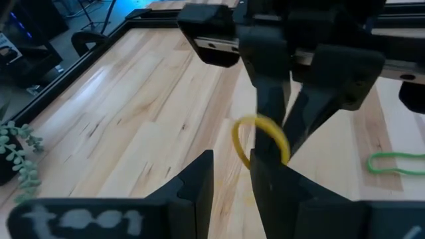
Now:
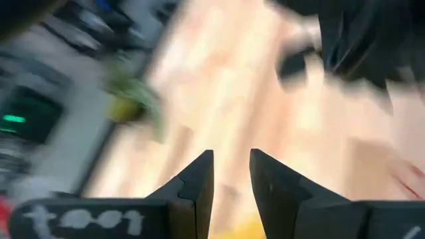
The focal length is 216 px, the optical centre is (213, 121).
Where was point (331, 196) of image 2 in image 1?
on the gripper
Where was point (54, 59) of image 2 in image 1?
out of view
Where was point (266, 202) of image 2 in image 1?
on the gripper
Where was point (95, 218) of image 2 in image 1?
on the gripper
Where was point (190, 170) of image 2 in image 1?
on the gripper
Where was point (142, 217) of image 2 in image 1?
on the gripper
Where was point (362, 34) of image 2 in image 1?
moved
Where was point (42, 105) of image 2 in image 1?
out of view
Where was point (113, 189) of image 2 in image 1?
out of view
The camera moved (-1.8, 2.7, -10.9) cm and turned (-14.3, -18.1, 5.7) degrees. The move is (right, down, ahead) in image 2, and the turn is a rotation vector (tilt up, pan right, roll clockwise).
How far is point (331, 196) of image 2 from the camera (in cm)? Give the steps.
In image 1: it moves with the camera, so can't triangulate
Depth ≈ 6.1 cm
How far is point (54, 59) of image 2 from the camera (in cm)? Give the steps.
In image 1: out of view, so can't triangulate
Depth ≈ 288.4 cm
